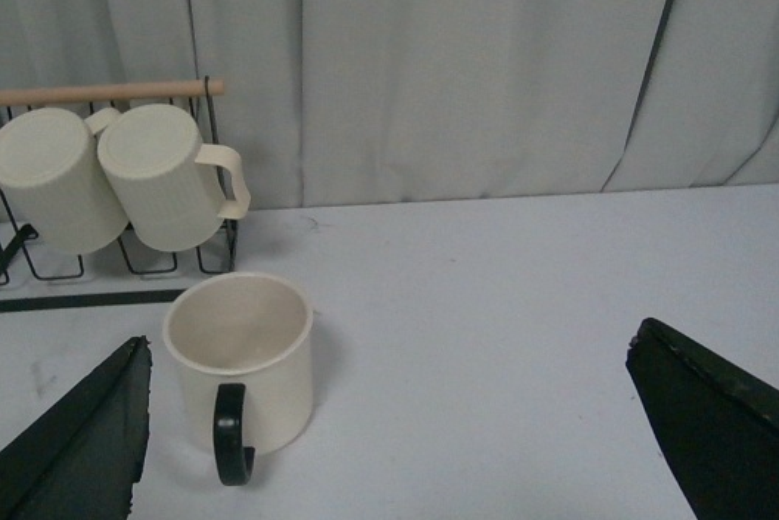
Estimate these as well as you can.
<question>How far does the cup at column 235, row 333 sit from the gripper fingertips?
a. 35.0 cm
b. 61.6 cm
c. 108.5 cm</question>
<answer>a</answer>
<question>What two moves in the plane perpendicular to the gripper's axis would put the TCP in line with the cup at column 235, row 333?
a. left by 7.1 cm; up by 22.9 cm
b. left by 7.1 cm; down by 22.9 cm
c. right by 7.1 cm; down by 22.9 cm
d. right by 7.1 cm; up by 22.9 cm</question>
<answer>b</answer>
